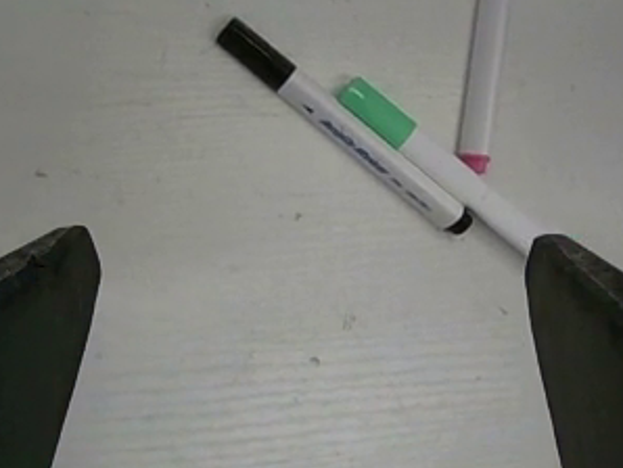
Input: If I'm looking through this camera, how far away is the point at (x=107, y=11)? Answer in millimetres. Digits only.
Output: 297
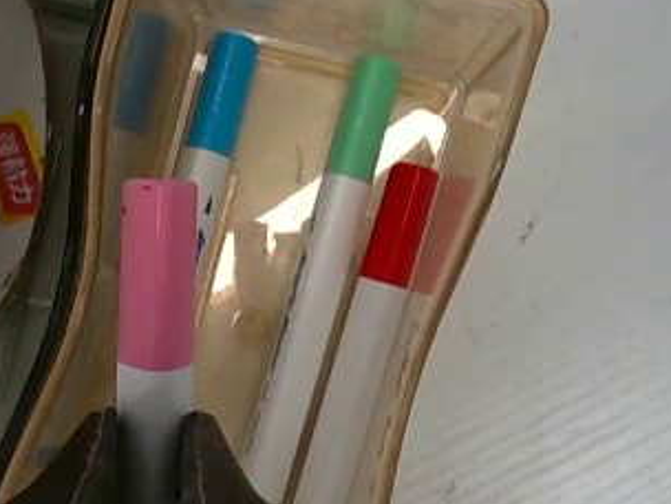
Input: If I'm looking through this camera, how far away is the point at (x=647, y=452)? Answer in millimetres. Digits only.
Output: 235
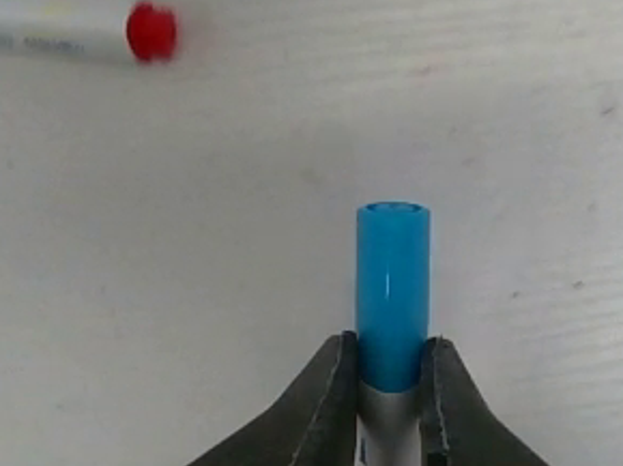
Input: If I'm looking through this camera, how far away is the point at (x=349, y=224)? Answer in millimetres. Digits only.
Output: 186
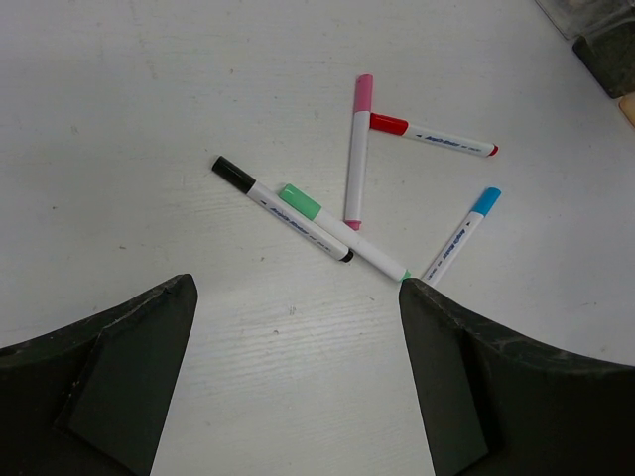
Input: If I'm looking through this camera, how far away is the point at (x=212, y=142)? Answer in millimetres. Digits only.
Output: 277
